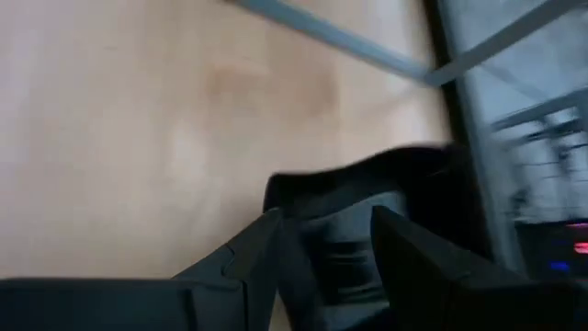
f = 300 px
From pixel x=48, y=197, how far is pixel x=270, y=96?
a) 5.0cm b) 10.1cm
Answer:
b)
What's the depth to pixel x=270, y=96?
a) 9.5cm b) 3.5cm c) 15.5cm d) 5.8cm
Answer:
c)
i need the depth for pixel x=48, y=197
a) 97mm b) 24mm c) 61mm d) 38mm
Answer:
a)
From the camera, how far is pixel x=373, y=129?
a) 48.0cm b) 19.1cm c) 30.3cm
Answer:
b)
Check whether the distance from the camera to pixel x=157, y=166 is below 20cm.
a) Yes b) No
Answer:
a)
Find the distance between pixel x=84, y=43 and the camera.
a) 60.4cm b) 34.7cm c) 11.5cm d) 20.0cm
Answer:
c)
